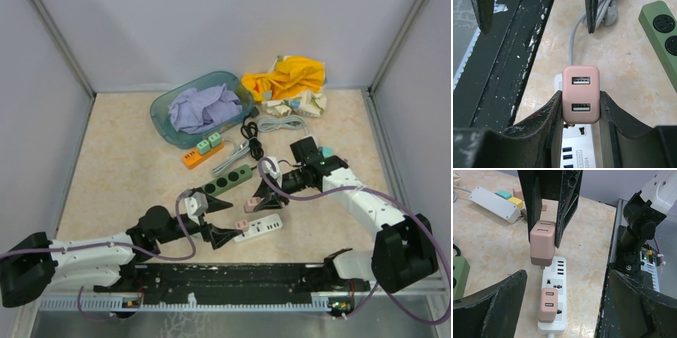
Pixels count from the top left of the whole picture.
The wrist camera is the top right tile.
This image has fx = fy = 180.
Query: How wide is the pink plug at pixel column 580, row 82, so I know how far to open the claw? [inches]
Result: My estimate is 1.0 in.
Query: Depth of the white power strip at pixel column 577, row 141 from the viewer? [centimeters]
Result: Depth: 25.0 cm.
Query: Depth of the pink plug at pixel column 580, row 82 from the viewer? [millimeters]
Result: The pink plug at pixel column 580, row 82 sits about 125 mm away.
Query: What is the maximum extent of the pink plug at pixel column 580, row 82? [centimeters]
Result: Around 3.8 cm long.
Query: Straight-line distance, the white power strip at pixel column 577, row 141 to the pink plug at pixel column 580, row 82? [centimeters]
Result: The distance is about 15.4 cm.
